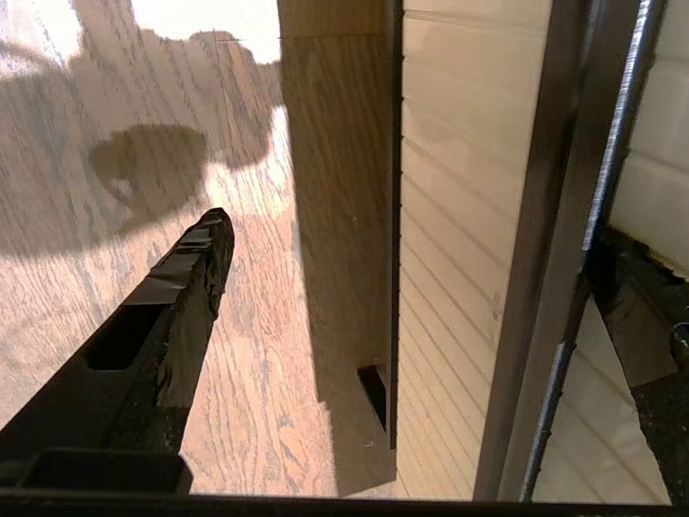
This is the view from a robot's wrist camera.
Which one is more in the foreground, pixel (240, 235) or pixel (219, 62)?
pixel (219, 62)
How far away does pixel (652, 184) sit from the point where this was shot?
roughly 4.3 inches
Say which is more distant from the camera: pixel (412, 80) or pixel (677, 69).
pixel (412, 80)
